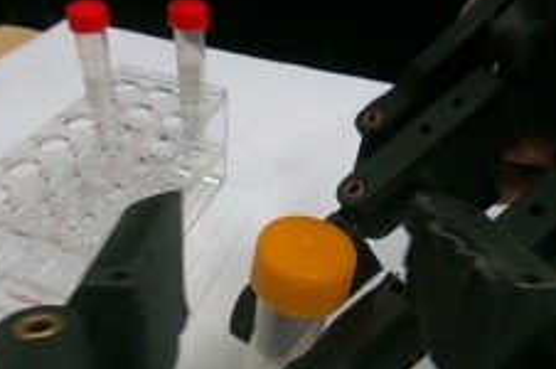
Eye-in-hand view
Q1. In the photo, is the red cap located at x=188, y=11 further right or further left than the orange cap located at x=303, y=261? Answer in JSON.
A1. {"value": "left"}

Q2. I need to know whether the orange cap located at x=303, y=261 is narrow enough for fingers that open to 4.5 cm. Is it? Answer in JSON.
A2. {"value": true}

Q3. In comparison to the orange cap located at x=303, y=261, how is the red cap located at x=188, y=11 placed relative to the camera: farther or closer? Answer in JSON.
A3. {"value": "farther"}

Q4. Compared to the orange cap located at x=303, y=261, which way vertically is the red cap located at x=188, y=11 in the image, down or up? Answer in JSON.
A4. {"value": "up"}

